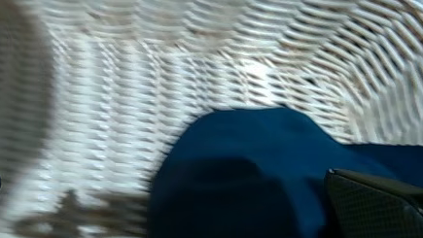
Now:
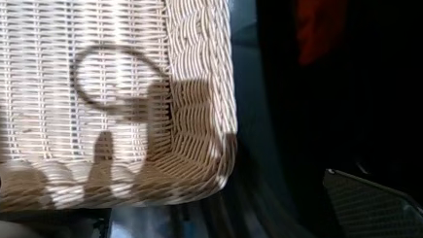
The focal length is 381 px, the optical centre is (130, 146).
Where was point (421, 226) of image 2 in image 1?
on the gripper
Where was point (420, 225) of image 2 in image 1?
on the gripper
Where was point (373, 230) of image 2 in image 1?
on the gripper
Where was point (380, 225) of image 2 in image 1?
on the gripper
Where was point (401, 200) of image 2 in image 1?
on the gripper
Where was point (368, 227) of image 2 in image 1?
on the gripper
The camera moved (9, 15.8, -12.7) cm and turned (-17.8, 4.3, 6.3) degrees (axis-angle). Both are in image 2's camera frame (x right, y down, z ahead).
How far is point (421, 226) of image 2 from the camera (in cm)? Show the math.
In image 1: it moves with the camera, so can't triangulate
Estimated depth ≈ 7.8 cm
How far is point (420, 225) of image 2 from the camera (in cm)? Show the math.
In image 1: it moves with the camera, so can't triangulate
Estimated depth ≈ 7.7 cm
